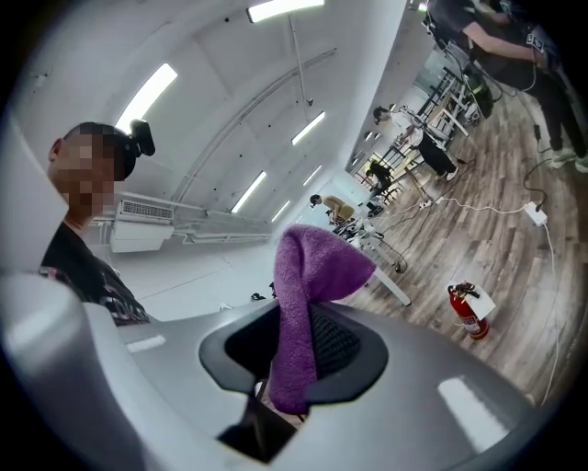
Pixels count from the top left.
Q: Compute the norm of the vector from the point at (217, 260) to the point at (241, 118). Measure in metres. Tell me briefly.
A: Roughly 2.99m.
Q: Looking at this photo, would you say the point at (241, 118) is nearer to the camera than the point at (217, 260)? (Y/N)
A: Y
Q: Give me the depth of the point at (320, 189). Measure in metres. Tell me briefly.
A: Somewhere near 5.58m.
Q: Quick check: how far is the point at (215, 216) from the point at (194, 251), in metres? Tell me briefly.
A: Approximately 1.14m.
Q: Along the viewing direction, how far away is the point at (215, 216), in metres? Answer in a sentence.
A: It's 3.42m away.
